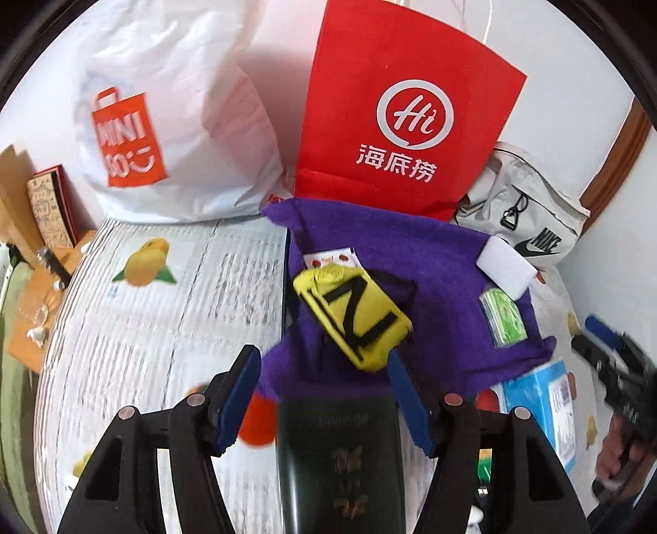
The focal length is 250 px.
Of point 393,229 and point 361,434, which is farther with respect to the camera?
point 393,229

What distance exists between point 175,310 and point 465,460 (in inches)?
9.53

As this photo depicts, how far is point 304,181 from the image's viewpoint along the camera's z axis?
0.295 meters

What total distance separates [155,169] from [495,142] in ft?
1.191

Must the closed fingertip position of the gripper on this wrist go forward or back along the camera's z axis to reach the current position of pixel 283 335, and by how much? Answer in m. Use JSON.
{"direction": "forward", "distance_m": 0.055}

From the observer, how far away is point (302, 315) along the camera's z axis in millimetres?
222

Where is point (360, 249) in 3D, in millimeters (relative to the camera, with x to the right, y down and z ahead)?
(42, -41, 289)

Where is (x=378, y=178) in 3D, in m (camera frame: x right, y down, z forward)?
(0.066, -0.129, 0.280)

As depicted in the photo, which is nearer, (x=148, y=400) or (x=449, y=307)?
(x=148, y=400)

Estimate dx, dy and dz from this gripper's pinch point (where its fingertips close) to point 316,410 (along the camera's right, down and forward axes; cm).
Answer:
(-0.4, 3.9, 0.5)

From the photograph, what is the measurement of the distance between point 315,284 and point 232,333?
3.41 inches

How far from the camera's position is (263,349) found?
0.209 meters

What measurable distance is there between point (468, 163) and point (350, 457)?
32.2cm

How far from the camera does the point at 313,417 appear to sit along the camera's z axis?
13.3 cm

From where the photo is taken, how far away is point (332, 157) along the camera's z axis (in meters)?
0.263

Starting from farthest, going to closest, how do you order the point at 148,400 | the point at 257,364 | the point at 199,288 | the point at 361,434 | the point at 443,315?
the point at 443,315, the point at 199,288, the point at 148,400, the point at 361,434, the point at 257,364

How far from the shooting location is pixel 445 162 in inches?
9.80

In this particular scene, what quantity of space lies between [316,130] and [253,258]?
15.5 centimetres

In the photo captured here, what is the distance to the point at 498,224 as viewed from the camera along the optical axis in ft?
1.025

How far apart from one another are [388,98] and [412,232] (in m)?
0.169

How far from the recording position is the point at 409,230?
0.303m

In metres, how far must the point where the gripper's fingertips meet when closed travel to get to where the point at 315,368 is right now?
0.079

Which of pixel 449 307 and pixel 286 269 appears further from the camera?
pixel 449 307

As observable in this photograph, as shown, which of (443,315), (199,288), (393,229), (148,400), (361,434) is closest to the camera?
(361,434)

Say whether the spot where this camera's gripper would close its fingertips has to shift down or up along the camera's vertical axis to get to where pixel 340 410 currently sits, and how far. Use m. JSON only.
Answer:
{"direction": "down", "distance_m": 0.040}

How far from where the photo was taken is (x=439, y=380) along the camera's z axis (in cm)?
22.1

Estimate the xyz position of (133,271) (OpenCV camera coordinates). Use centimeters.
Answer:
(-20.8, -1.5, 21.7)
